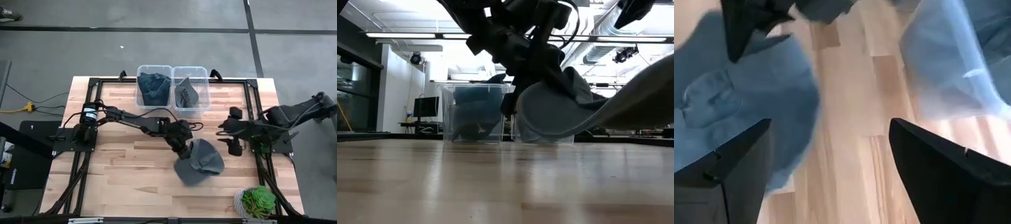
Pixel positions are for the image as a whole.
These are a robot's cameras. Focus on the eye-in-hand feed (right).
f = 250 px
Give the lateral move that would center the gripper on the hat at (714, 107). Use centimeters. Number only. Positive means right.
-13.1
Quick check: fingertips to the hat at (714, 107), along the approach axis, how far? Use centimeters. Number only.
18.8
